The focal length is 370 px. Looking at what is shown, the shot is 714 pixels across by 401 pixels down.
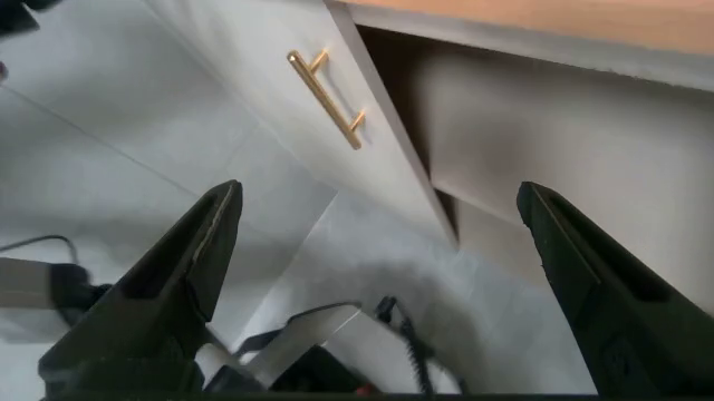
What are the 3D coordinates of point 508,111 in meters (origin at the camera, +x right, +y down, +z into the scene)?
(0.220, -0.127, 0.528)

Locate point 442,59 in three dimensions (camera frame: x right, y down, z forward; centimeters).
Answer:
(14.4, -23.5, 61.3)

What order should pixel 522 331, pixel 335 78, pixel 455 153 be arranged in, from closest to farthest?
pixel 335 78 < pixel 455 153 < pixel 522 331

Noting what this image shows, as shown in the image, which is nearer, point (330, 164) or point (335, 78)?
point (335, 78)

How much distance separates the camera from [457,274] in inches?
33.74

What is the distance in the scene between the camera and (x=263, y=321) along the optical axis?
1.047 metres

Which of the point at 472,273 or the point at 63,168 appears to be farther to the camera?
the point at 472,273

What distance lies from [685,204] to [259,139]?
2.339ft

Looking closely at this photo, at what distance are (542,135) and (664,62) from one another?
37.4cm

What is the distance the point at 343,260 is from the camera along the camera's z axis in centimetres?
100.2

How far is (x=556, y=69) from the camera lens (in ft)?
1.716

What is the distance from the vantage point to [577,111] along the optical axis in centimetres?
48.8

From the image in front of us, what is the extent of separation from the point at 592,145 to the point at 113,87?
692 mm

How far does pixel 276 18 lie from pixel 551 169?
37.8 cm

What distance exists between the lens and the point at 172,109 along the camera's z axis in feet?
2.091

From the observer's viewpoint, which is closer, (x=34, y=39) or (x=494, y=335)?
(x=34, y=39)

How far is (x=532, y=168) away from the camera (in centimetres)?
48.3

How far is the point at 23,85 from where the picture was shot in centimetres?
48.7

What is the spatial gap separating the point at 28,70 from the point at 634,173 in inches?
30.84

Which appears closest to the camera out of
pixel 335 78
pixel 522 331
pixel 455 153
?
pixel 335 78

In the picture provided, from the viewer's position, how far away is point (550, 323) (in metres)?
0.740

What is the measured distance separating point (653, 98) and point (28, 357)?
110.5 cm

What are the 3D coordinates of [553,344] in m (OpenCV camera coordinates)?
(0.394, 0.292, 0.724)
